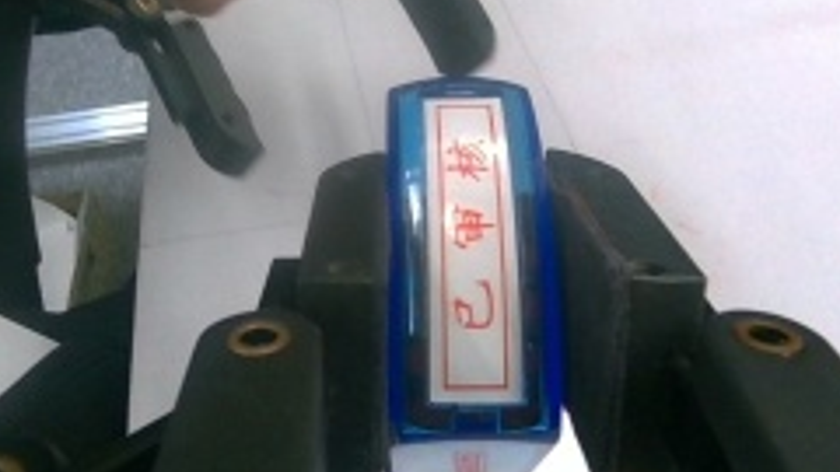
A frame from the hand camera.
Question: The red-lettered white label at (467,211) length?
Answer: 1.4 inches

Question: How broad is the red-lettered white label at (467,211)?
Answer: 0.4 inches

